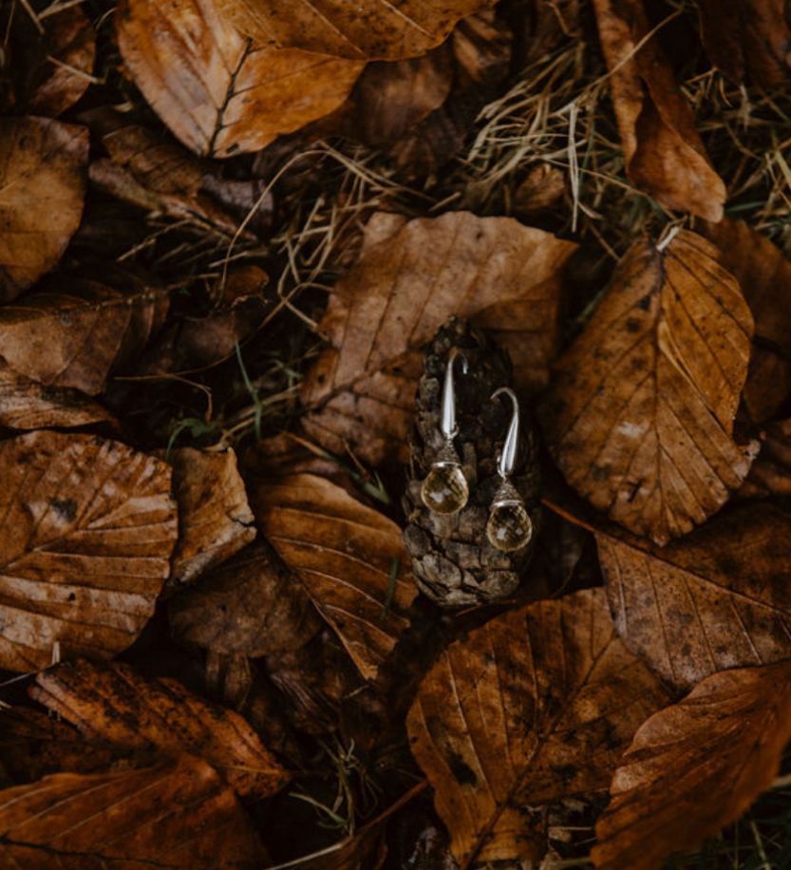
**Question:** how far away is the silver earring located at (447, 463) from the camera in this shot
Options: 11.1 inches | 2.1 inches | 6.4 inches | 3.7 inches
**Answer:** 11.1 inches

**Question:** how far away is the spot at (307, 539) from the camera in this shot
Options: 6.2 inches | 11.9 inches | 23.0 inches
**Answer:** 11.9 inches

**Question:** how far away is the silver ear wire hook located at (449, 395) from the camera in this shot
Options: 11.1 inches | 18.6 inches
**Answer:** 11.1 inches

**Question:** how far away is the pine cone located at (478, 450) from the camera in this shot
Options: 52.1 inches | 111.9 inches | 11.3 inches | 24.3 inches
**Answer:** 11.3 inches

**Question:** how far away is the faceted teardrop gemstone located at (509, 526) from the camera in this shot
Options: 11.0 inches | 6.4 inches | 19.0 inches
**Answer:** 11.0 inches

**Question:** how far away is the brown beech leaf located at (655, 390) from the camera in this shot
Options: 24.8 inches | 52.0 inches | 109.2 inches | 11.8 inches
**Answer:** 11.8 inches

